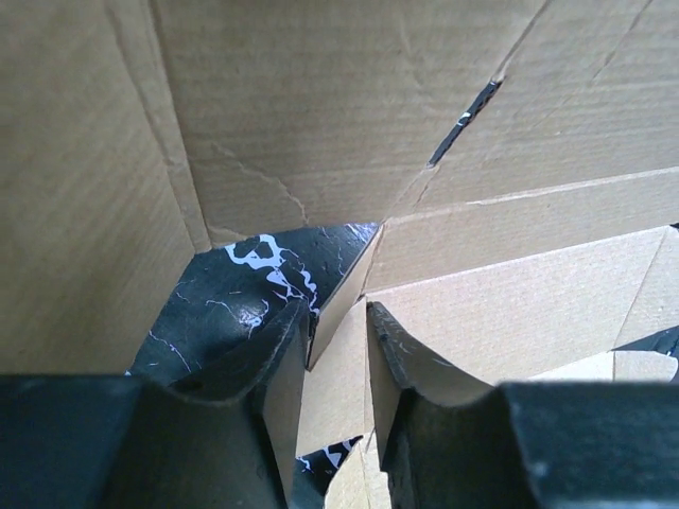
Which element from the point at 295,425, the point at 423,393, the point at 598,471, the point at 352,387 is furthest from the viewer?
the point at 352,387

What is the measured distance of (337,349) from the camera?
166 millimetres

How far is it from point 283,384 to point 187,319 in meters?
0.14

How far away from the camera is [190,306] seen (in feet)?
0.70

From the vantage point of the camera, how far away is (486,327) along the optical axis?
0.619 feet

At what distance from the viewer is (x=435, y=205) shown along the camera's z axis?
0.12 m

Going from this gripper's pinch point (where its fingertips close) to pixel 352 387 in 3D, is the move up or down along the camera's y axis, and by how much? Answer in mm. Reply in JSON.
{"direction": "down", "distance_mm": 38}

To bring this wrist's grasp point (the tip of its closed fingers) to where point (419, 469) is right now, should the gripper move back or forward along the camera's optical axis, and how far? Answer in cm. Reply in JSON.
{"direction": "back", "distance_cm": 8.7}

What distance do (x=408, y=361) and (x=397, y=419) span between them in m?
0.01

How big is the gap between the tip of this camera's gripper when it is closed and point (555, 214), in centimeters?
9.0

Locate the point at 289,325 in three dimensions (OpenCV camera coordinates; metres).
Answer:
(-0.015, 0.019, 0.116)

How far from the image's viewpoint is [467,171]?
0.383 feet

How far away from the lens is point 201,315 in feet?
0.71

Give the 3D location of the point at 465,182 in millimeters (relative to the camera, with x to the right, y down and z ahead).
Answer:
(36, -22, 121)

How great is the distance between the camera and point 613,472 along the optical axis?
0.098 ft

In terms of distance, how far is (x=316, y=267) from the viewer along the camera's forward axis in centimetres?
24.2

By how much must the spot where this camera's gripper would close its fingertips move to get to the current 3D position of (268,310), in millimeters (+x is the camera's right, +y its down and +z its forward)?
(-38, 9, 78)

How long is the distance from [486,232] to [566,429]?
124mm

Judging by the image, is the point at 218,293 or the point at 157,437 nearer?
the point at 157,437

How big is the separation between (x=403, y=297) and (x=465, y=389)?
88 millimetres

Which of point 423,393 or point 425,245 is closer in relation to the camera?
point 423,393

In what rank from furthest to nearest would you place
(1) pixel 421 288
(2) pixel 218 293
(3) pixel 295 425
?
(2) pixel 218 293 > (1) pixel 421 288 > (3) pixel 295 425

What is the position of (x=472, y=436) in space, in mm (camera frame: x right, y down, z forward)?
(14, 19, 45)

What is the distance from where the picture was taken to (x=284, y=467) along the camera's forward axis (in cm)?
10.0

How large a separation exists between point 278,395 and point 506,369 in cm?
16.2

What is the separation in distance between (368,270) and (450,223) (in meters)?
0.03

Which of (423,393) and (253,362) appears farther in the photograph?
(253,362)
